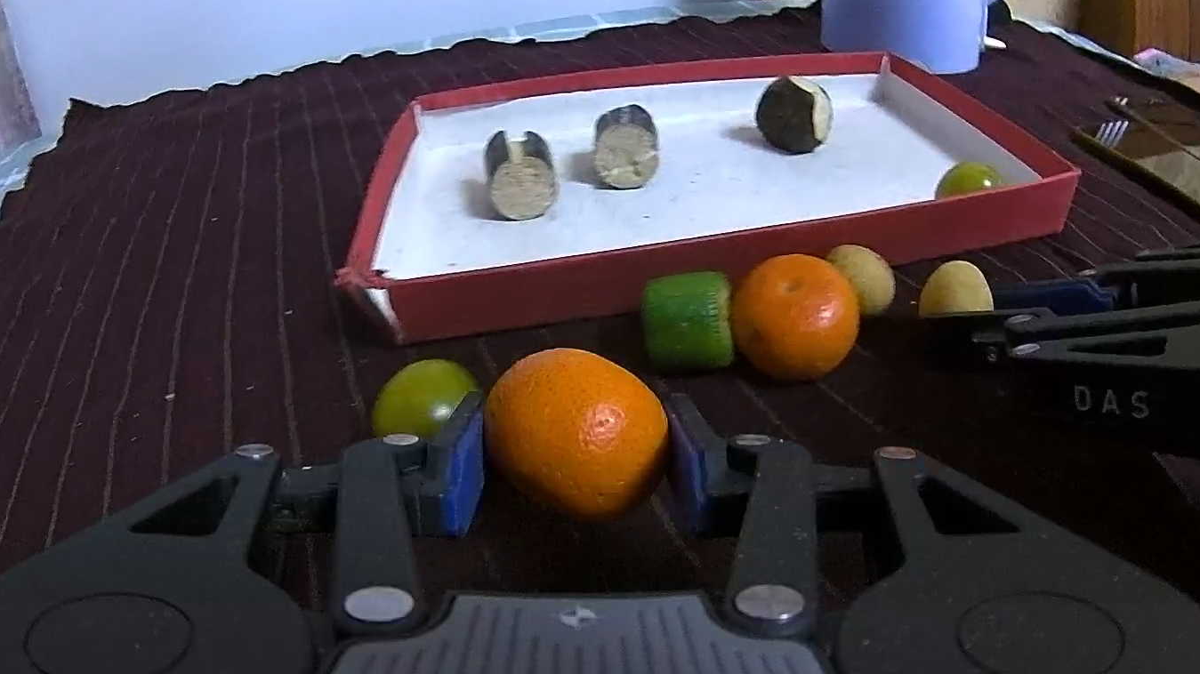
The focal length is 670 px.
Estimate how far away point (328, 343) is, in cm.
24.6
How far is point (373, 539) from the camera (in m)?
0.073
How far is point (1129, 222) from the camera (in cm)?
26.4
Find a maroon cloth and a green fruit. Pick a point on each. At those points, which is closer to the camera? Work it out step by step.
Maroon cloth: pixel (145, 316), depth ≈ 26.7 cm
Green fruit: pixel (683, 308), depth ≈ 20.8 cm
Comparison: 20.8 < 26.7
Answer: green fruit
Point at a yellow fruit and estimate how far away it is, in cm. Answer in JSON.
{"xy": [866, 272], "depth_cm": 22.1}
